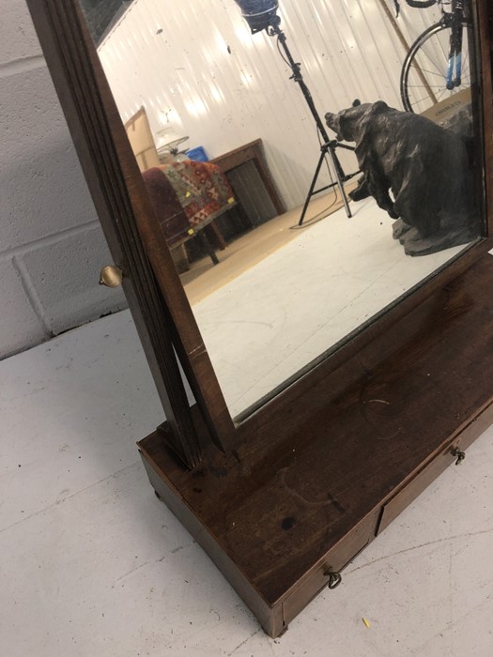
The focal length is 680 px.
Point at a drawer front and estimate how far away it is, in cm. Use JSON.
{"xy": [328, 564], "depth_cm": 61.3}
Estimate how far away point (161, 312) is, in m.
0.56
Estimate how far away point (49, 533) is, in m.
0.74
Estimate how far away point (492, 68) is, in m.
0.70
